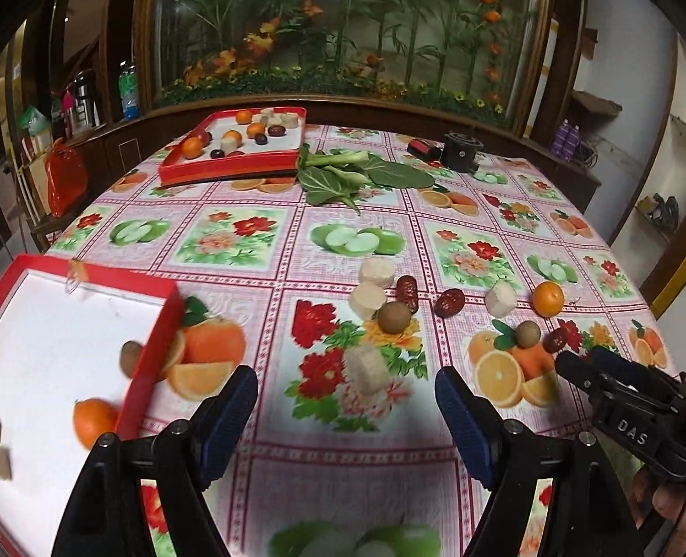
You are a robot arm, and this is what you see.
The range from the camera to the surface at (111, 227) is 24.9 centimeters.
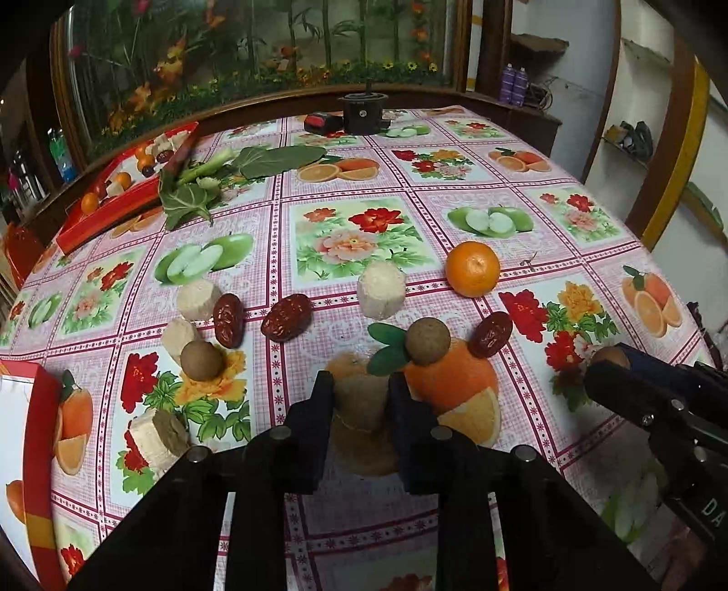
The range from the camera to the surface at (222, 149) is 34.6 centimeters.
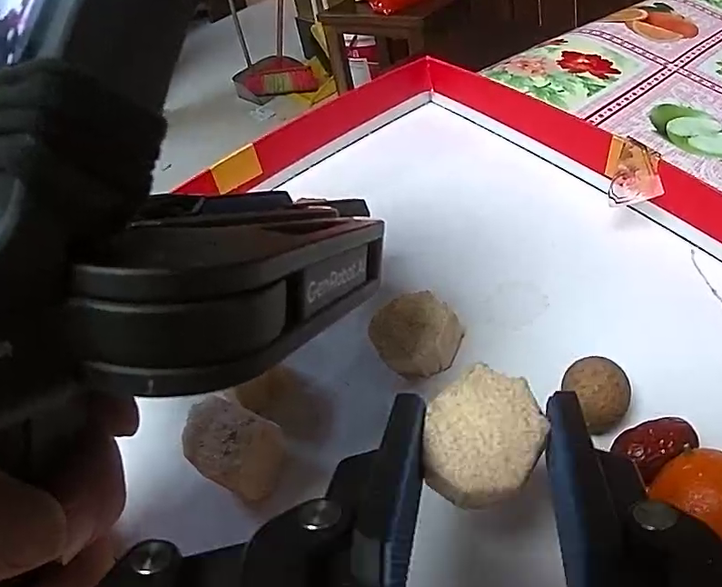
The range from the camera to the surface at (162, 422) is 19.9 centimeters.
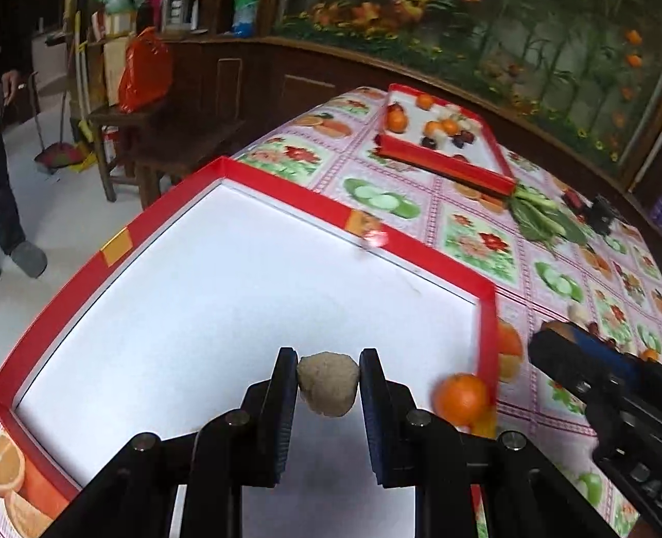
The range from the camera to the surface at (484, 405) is 15.9 centimeters.
